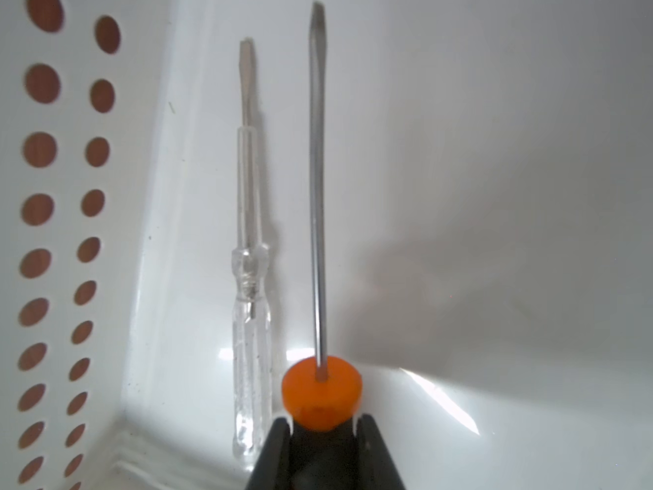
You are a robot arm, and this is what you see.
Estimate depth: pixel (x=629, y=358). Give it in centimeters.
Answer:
9.5 centimeters
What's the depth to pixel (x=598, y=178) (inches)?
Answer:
3.4 inches
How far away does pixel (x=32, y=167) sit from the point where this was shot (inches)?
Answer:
3.3 inches
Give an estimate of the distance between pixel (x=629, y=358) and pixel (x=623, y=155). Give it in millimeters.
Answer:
54 millimeters
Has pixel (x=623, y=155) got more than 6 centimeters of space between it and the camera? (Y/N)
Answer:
Y
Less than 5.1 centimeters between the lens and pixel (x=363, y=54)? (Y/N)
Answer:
N
